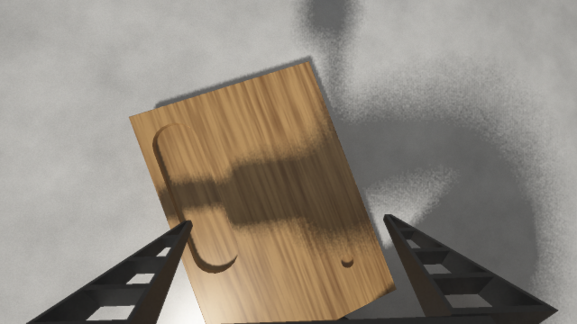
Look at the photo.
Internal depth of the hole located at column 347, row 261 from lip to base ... 0.3 centimetres
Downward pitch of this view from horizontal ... 82°
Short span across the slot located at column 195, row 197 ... 2.7 centimetres
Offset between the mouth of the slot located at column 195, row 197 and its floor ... 0.4 centimetres
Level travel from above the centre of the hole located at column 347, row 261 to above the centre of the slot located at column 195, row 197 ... 10.6 centimetres
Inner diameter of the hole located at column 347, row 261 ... 0.9 centimetres
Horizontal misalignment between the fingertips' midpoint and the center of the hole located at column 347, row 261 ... 5.4 centimetres
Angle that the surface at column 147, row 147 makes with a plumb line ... 89°
